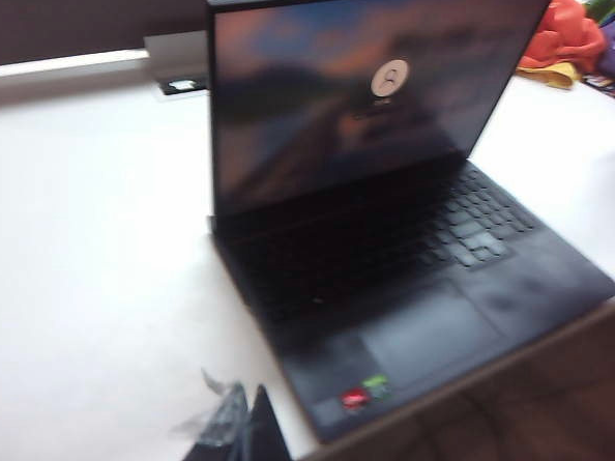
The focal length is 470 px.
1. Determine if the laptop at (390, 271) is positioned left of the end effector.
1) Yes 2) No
2
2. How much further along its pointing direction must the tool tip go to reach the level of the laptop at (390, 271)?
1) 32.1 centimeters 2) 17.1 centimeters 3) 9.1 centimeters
1
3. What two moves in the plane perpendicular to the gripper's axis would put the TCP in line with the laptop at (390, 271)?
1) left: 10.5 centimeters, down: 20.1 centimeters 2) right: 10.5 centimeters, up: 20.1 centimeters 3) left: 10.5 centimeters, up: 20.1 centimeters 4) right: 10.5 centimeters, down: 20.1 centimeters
4
